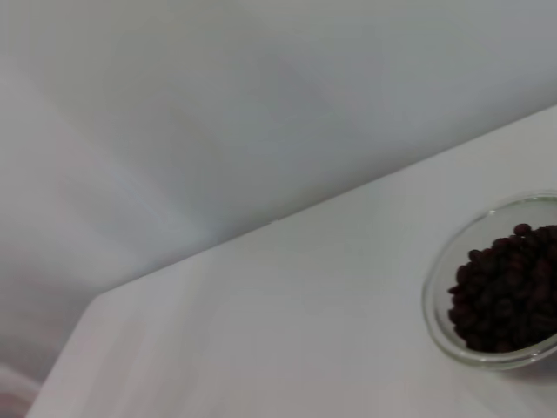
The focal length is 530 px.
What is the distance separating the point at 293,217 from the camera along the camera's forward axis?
1.875 ft

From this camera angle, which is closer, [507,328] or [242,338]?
[507,328]

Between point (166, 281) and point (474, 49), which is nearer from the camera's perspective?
point (474, 49)

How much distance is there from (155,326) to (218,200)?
0.606 feet

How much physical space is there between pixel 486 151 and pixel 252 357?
26.2cm

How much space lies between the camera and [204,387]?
49.8 centimetres

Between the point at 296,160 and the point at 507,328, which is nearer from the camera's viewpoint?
the point at 507,328

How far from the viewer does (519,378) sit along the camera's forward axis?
0.922 feet

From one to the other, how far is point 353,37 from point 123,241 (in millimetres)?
461

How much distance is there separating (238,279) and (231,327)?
65 millimetres

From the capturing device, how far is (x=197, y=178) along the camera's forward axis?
600mm

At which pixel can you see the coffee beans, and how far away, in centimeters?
[505, 288], 24.3 centimeters

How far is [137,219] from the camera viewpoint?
2.262 ft

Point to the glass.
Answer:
[450,333]

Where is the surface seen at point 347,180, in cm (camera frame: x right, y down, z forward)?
(6.5, -3.1, 54.4)

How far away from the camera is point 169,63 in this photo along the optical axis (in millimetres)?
488

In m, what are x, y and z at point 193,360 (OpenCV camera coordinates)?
(-0.094, 0.154, 0.546)

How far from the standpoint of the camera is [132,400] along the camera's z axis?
59.2 cm

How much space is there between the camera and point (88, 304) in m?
0.920
